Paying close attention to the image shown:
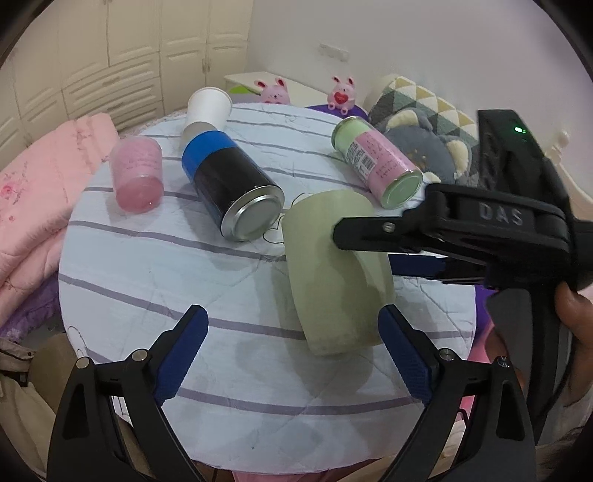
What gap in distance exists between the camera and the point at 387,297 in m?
0.131

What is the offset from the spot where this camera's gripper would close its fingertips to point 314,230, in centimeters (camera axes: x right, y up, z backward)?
(1.5, 4.3, -1.3)

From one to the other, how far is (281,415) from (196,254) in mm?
150

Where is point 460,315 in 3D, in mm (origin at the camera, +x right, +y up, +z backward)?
(185, -78, -191)

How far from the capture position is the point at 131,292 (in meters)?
0.158

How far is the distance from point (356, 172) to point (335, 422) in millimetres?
283

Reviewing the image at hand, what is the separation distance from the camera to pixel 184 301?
16.5cm

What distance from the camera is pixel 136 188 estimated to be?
0.599 ft

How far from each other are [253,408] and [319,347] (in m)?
0.066

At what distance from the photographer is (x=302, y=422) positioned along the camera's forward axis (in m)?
0.123

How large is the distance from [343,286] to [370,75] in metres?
1.329

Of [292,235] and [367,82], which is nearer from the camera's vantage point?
[292,235]

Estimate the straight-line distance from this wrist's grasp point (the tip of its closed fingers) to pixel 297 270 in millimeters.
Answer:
23

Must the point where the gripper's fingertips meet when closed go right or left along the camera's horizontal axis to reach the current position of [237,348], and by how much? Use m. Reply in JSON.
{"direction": "left", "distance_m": 0.040}

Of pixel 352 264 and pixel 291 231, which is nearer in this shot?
pixel 352 264

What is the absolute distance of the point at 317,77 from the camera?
121.5cm

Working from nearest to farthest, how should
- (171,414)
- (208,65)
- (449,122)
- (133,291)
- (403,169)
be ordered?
(171,414), (133,291), (403,169), (449,122), (208,65)

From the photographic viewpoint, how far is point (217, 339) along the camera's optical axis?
0.153 m

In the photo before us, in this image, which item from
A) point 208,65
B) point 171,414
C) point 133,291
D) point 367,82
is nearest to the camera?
point 171,414

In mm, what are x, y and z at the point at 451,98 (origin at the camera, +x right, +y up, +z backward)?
(750, 678, -707)

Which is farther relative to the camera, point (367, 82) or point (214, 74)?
point (214, 74)

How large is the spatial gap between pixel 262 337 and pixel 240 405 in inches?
2.16

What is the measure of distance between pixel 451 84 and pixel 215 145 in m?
1.138

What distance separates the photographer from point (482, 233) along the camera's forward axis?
6.2cm

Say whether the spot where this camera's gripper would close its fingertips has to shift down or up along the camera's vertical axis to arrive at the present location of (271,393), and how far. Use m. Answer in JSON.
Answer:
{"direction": "down", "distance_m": 0.070}

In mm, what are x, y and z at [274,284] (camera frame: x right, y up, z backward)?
(-14, -34, -189)

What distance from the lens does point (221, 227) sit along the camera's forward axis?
7.04 inches
